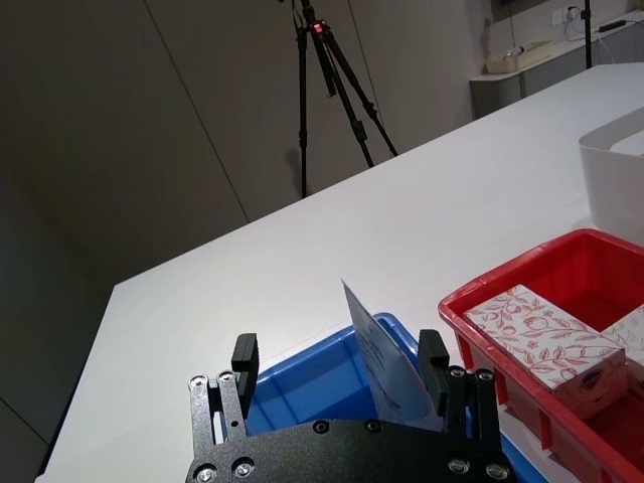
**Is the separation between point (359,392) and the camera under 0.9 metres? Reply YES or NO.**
YES.

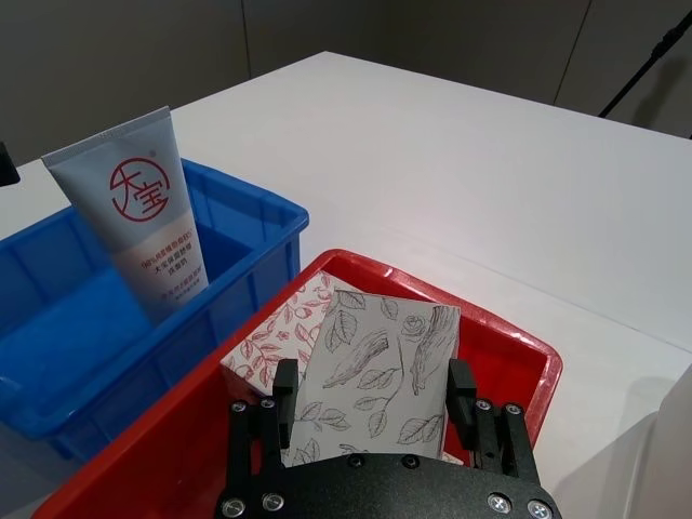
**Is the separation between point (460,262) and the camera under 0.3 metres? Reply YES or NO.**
NO.

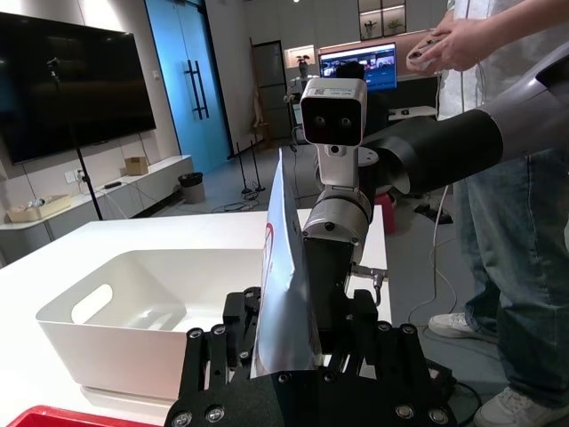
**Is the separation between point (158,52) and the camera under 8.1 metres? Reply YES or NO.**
YES.

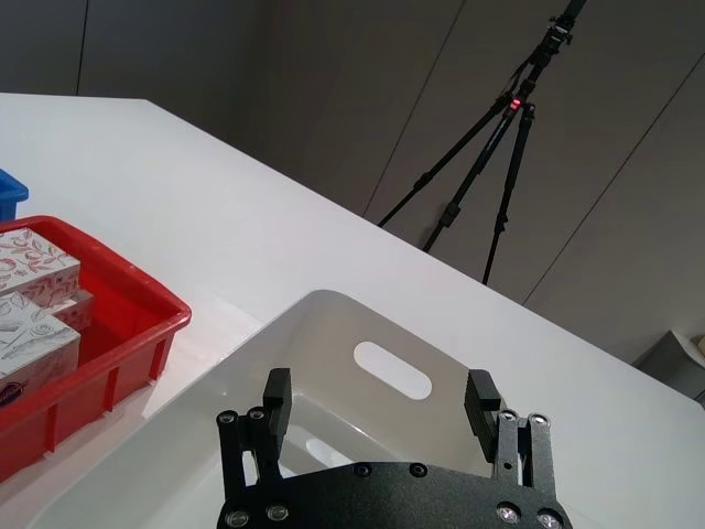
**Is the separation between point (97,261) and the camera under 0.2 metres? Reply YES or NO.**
NO.

